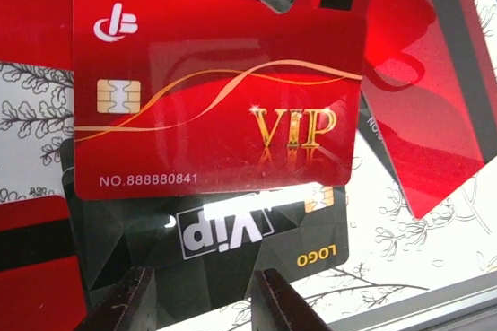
Input: If you tore the picture into two strips with a vertical tear separating the red VIP card seen at [215, 104] from the metal rail seen at [462, 310], which strip would the red VIP card seen at [215, 104] be on, the left or right strip?
Output: left
Input: If the photo is rotated 90 degrees clockwise, which ends up farther right: the red VIP card seen at [215, 104] or the black VIP card seen at [211, 239]?
Output: the red VIP card
Input: If a cord tied at the lens exactly reached the red VIP card seen at [215, 104], would it be too short for the metal rail seen at [462, 310]?
Output: yes
Input: If a cursor that belongs on the metal rail seen at [462, 310] sat on the black VIP card seen at [211, 239] instead, which way would it be off, right or left?
Output: left
Input: Suppose a person claims the red VIP card seen at [215, 104] is closer to the lens than the metal rail seen at [462, 310]. Is that person wrong or right?
Output: right
